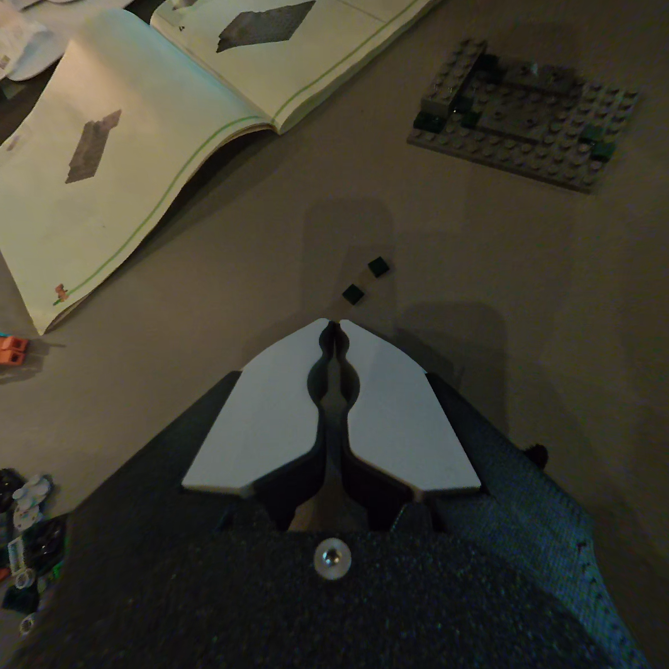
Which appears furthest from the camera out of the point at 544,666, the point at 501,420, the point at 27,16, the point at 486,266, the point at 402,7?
the point at 27,16

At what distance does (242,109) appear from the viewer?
7.66 inches

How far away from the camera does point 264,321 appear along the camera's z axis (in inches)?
6.51

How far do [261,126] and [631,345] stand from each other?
220 mm

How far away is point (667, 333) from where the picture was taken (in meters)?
0.127

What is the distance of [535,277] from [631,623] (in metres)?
0.133

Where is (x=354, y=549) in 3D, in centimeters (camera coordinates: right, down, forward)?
(0.3, 3.5, 4.9)

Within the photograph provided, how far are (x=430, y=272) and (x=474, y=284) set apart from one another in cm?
2.2

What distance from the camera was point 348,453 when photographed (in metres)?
0.070

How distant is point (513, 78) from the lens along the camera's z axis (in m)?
0.173

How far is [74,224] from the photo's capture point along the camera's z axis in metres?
0.209

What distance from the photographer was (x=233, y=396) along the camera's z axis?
3.35 inches

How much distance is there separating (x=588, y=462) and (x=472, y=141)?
0.164 m

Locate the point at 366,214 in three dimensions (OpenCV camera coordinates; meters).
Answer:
(0.017, -0.066, 0.173)

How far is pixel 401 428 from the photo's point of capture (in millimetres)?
76

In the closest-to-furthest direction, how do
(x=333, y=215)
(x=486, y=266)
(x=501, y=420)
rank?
1. (x=501, y=420)
2. (x=486, y=266)
3. (x=333, y=215)

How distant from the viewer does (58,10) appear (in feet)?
0.959

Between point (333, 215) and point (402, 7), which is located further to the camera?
point (402, 7)

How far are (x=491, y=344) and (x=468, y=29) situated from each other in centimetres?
20.2

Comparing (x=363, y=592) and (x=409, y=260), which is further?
(x=409, y=260)

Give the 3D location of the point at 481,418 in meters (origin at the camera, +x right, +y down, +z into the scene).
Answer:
(0.038, 0.022, 0.079)

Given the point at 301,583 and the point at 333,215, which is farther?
the point at 333,215
